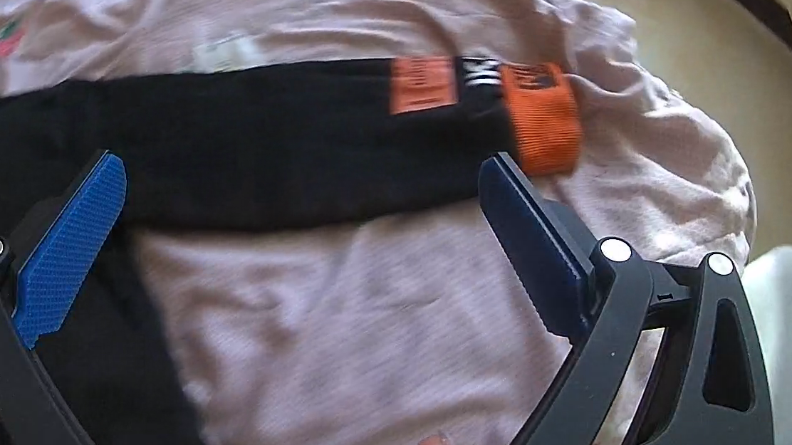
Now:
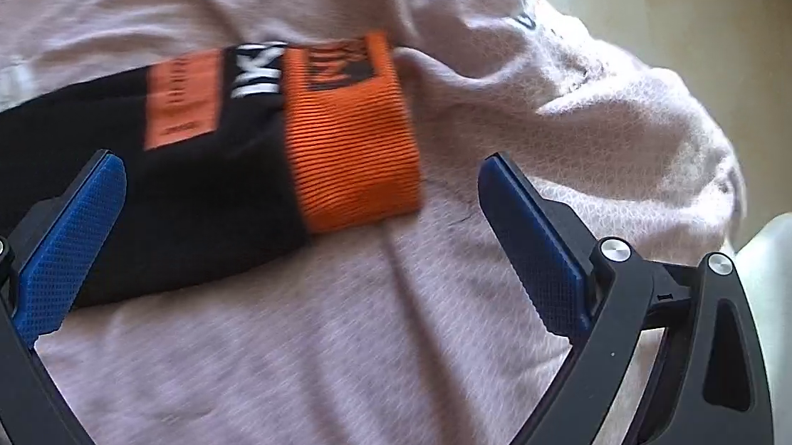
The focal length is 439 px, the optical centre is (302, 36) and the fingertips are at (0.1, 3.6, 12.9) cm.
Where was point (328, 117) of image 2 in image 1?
[531, 104]
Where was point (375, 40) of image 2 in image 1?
[553, 67]
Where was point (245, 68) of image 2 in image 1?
[472, 70]
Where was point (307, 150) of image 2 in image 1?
[522, 120]
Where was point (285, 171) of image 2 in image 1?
[510, 129]
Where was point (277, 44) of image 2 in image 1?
[491, 59]
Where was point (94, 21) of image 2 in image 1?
[324, 18]
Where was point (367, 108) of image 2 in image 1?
[553, 102]
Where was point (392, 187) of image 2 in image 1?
[565, 149]
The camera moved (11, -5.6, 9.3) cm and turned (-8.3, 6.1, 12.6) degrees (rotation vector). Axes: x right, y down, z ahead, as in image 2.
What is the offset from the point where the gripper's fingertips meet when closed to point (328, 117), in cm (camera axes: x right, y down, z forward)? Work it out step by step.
Match in image 1: (531, 104)
Lens distortion: too large to triangulate
Depth ≈ 17.2 cm
Right of the camera = (x − centre x) × depth ÷ focal length = (328 − 302) × 17.2 ÷ 439 = 1.0 cm
Down from the camera = (y − centre y) × depth ÷ focal length = (117 − 36) × 17.2 ÷ 439 = 3.2 cm
From the fingertips = (right, down, depth) − fingertips = (1.0, 3.2, 17.2) − (0.1, 3.6, 12.9) = (0.9, -0.4, 4.3) cm
Between the fingers? no
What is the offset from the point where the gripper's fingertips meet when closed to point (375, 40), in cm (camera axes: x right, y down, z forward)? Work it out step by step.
Match in image 1: (553, 67)
Lens distortion: too large to triangulate
Depth ≈ 19.1 cm
Right of the camera = (x − centre x) × depth ÷ focal length = (375 − 302) × 19.1 ÷ 439 = 3.2 cm
Down from the camera = (y − centre y) × depth ÷ focal length = (40 − 36) × 19.1 ÷ 439 = 0.2 cm
From the fingertips = (right, down, depth) − fingertips = (3.2, 0.2, 19.1) − (0.1, 3.6, 12.9) = (3.1, -3.4, 6.2) cm
Between the fingers? no
